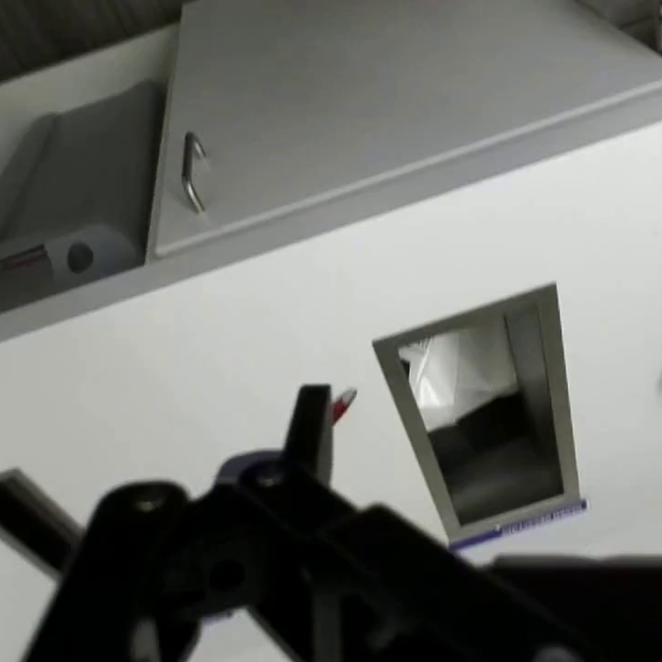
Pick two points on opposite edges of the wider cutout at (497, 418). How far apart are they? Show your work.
Real span: about 16.7 cm
Edges: (411, 447), (568, 395)
Apparent span = sqrt((568 - 411)^2 + (447 - 395)^2) = 165 px
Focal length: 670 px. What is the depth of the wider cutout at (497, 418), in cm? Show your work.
Depth = focal length * real span / apparent span = 670 * 16.7 / 165 = 67.8 cm
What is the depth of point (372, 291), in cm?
54.7
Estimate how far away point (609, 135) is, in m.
0.49
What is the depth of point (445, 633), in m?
0.07
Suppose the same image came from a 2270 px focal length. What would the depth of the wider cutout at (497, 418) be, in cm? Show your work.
Depth = focal length * real span / apparent span = 2270 * 16.7 / 165 = 229.8 cm
